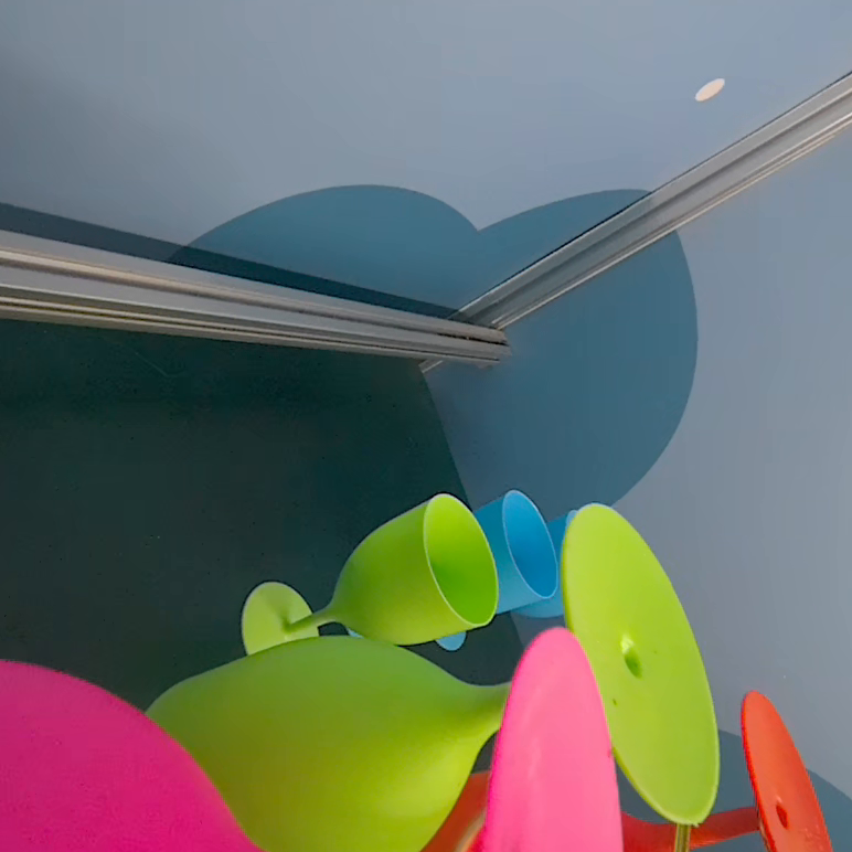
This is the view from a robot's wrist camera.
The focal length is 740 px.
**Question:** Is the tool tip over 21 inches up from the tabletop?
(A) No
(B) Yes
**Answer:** A

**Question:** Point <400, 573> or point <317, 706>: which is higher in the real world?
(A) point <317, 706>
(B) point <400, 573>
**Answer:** A

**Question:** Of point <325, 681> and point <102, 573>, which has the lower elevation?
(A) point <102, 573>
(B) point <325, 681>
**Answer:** A

